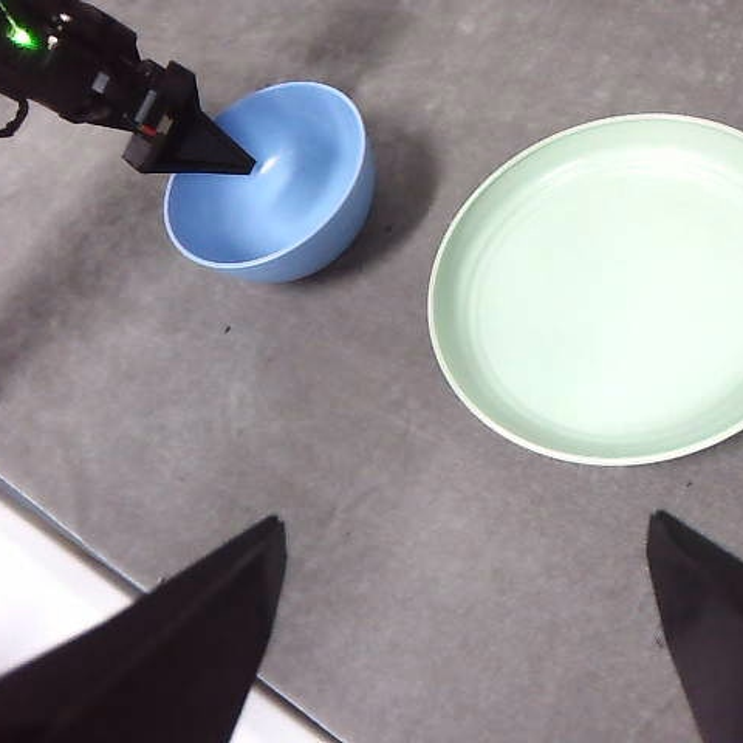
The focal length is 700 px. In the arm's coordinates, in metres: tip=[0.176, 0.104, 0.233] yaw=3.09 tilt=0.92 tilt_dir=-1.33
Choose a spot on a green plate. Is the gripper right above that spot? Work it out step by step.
Green plate: pixel (633, 285)
Where the gripper would land: (638, 665)
Error right in the image ≈ 0.020 m
Error up in the image ≈ 0.184 m
Image right, in the arm's axes = (cos(yaw), sin(yaw)) = (cos(3.09), sin(3.09)) = (-0.999, 0.052)
Image up, in the arm's axes = (-sin(yaw), cos(yaw)) = (-0.052, -0.999)
Move = error right · image right + error up · image up = 0.020 · (-0.999, 0.052) + 0.184 · (-0.052, -0.999) = (-0.030, -0.183) m
Goal = tip + move = (0.176, 0.104) + (-0.030, -0.183) = (0.146, -0.079) m
Length of the move = √((-0.030)² + (-0.183)²) = 0.185 m
Lined up (within 0.02 m)? 0.185 ≥ 0.02, so no
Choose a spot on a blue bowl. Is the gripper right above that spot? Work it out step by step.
Blue bowl: pixel (276, 223)
Where the gripper would land: (638, 665)
Error right in the image ≈ -0.203 m
Error up in the image ≈ 0.273 m
Image right, in the arm's axes = (cos(yaw), sin(yaw)) = (cos(3.09), sin(3.09)) = (-0.999, 0.052)
Image up, in the arm's axes = (-sin(yaw), cos(yaw)) = (-0.052, -0.999)
Move = error right · image right + error up · image up = -0.203 · (-0.999, 0.052) + 0.273 · (-0.052, -0.999) = (0.189, -0.283) m
Goal = tip + move = (0.176, 0.104) + (0.189, -0.283) = (0.365, -0.179) m
Length of the move = √(0.189² + (-0.283)²) = 0.340 m
Lined up (within 0.02 m)? 0.340 ≥ 0.02, so no
